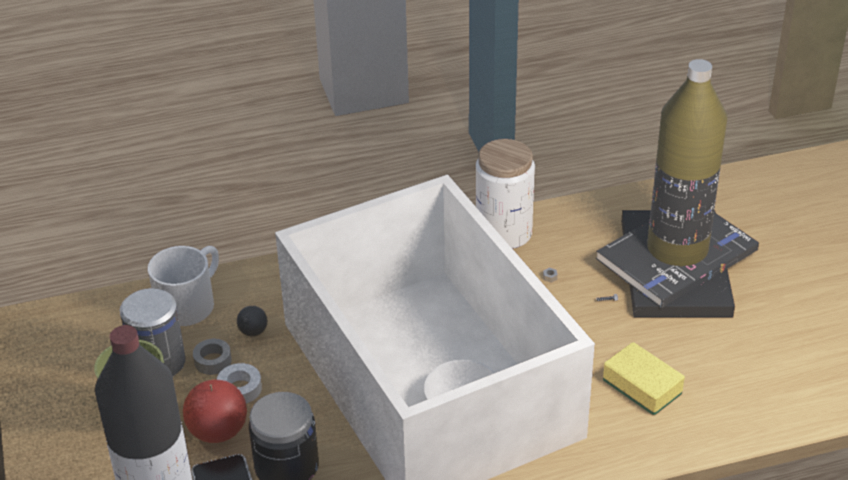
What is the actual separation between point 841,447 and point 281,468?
2.377 ft

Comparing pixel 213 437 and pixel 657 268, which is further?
pixel 657 268

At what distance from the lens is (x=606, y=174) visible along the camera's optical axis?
358.0cm

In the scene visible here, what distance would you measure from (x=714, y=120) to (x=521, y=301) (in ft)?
1.15

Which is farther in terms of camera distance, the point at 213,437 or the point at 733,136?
the point at 733,136

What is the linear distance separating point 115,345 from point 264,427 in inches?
10.15

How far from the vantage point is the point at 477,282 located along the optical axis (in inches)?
79.61

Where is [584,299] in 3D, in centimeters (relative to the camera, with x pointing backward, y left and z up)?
(-208.3, -22.9, -8.5)

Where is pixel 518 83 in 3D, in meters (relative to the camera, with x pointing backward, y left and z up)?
(-3.885, -0.251, 0.416)

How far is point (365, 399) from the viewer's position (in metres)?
1.80

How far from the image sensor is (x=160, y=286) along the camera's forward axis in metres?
2.02

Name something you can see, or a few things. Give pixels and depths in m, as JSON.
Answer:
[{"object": "jar", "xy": [283, 438], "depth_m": 1.766}]

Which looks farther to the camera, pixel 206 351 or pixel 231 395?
pixel 206 351

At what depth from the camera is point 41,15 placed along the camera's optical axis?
4.19 meters

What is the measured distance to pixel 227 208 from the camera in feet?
11.51

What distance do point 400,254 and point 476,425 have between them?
0.38 metres

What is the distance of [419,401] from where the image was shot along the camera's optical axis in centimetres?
193.5

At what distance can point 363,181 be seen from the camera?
3.58m
